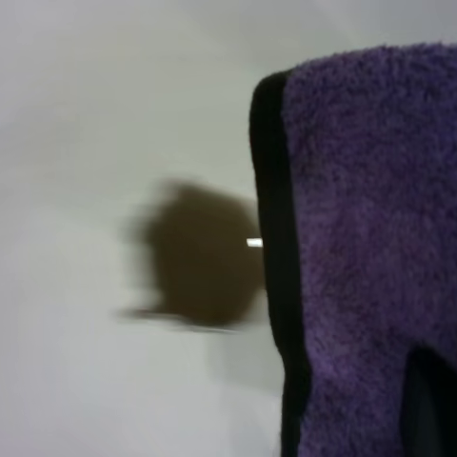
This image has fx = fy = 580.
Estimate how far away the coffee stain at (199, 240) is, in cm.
20.0
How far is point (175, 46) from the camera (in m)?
0.193
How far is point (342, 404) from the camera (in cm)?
11.2
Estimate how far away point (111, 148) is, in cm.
19.9
